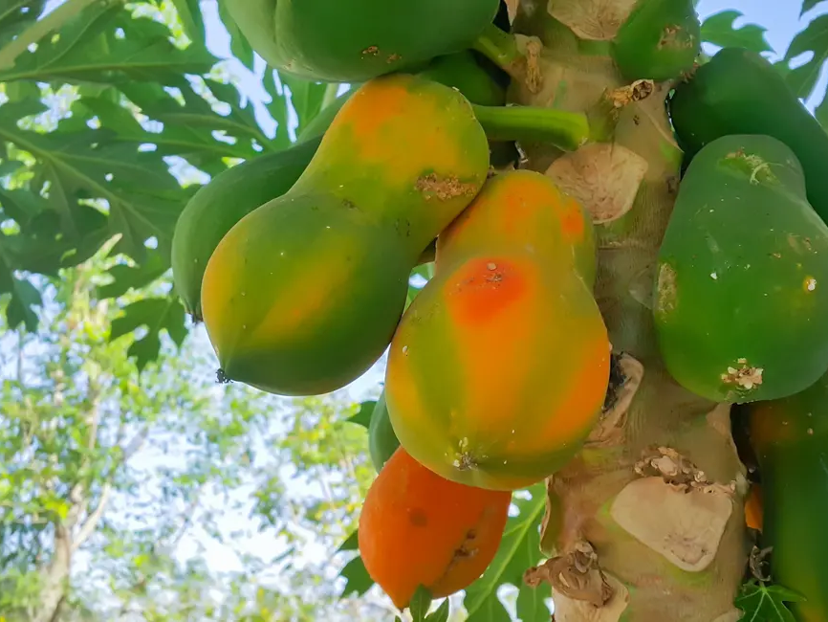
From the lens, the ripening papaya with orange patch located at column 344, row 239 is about 62.5 centimeters away.
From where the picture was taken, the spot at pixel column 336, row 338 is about 61.3 centimeters away.
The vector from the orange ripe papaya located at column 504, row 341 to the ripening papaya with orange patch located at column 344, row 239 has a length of 12.0 centimeters.
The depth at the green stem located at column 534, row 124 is 74.4 centimeters.
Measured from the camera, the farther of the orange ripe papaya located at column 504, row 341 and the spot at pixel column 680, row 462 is the spot at pixel column 680, row 462.
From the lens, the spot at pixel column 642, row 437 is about 67.2 centimeters away.
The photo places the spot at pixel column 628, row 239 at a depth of 73.5 centimeters.
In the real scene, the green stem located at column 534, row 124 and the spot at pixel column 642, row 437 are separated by 21.7 centimeters, point to point.
